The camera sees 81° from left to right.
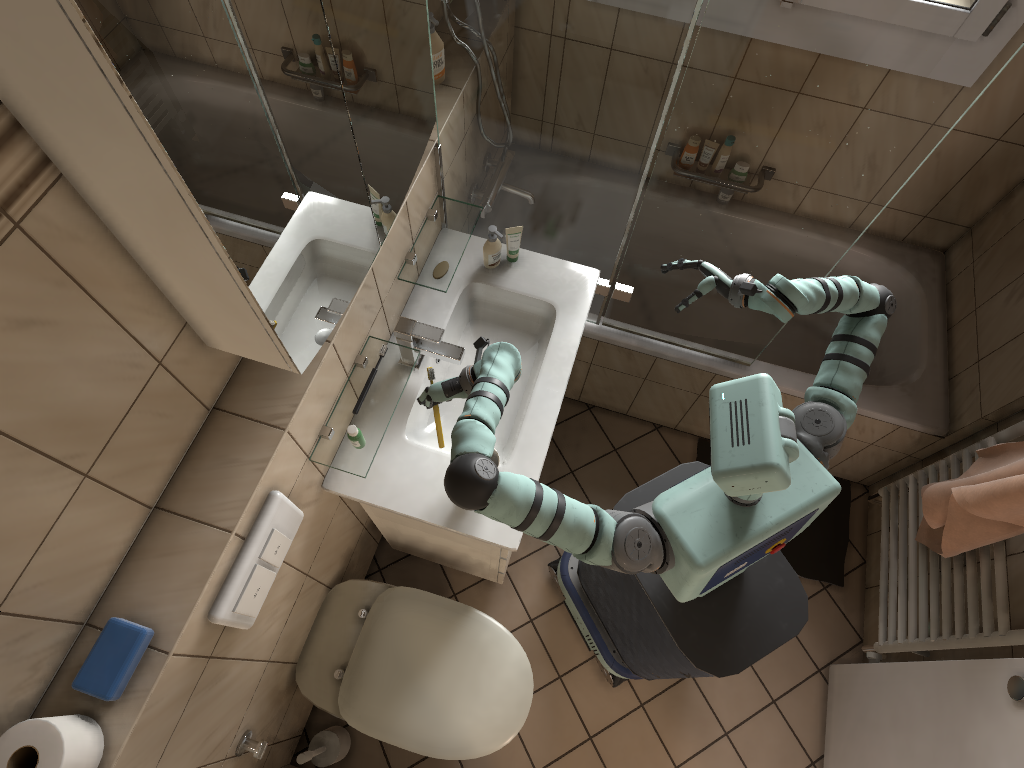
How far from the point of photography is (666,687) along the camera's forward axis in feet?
6.52

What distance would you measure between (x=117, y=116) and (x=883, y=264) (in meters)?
2.36

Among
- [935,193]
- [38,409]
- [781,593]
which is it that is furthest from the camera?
[935,193]

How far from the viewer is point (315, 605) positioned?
164.5cm

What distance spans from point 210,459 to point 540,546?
132.4 cm

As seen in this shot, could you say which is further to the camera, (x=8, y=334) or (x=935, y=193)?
(x=935, y=193)

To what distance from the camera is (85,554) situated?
949mm

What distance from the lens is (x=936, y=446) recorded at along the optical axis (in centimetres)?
194.6

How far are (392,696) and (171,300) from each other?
1.15m

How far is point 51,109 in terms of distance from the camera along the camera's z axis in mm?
619

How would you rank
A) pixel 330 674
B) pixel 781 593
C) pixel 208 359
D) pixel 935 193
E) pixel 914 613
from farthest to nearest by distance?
pixel 935 193, pixel 914 613, pixel 330 674, pixel 781 593, pixel 208 359

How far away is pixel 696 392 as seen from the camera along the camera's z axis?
2.10 metres

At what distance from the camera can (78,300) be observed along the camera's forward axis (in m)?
0.80

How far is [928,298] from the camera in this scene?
6.854 feet

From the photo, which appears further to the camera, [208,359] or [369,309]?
[369,309]

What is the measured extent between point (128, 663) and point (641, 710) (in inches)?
62.04

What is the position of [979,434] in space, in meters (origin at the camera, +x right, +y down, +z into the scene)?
(1.415, 0.153, 1.802)

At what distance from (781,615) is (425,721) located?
0.92 meters

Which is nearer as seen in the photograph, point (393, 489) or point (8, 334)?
point (8, 334)

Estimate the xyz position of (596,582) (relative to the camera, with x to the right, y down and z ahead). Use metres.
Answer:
(0.240, 0.564, 1.691)

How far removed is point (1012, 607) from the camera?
1.50 m

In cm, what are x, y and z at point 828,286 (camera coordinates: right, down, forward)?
(59.5, -18.3, 111.9)

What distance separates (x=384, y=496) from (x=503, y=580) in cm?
87.0
